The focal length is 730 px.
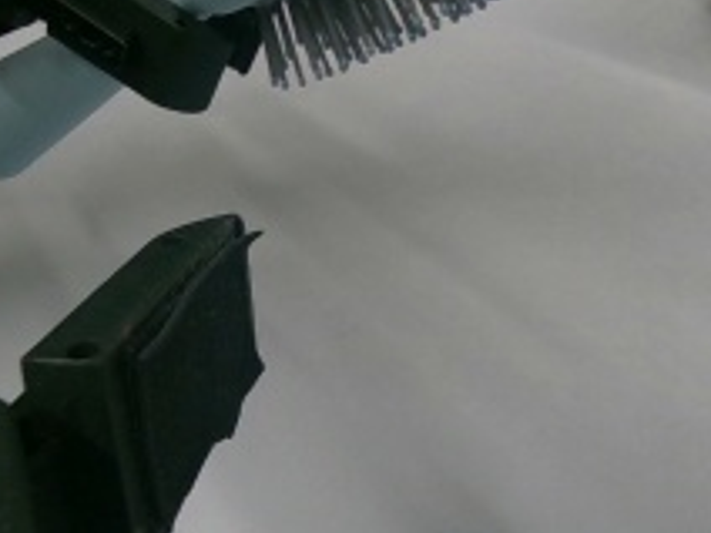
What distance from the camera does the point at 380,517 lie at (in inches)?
6.56

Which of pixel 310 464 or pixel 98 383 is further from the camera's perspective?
pixel 310 464

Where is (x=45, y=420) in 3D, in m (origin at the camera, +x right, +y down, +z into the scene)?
(-0.028, 0.014, 0.072)

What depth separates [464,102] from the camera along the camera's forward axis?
11.11 inches

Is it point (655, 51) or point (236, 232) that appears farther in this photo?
point (655, 51)

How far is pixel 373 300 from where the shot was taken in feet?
0.712

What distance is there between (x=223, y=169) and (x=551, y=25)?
15.4 cm

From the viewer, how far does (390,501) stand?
168 millimetres

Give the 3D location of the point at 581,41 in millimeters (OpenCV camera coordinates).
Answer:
(95, -94, 292)

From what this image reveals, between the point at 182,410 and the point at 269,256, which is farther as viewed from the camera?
the point at 269,256

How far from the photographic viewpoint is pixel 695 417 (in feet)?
0.523

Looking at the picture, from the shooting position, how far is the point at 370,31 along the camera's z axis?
163mm

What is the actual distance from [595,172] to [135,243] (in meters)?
0.162

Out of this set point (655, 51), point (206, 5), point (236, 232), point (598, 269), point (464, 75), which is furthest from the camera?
point (464, 75)

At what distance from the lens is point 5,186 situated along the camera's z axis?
32.8 centimetres

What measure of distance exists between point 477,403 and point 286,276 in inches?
3.23

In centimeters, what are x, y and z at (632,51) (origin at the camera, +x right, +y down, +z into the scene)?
(11.0, -8.6, 27.6)

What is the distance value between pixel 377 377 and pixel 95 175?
0.579 ft

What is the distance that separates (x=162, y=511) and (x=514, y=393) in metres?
0.119

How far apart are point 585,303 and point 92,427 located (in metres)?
0.149

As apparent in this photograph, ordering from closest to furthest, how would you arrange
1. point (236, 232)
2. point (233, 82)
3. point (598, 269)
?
1. point (236, 232)
2. point (598, 269)
3. point (233, 82)

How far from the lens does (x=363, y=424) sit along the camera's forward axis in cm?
18.6

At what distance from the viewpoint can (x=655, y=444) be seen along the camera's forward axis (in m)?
0.158
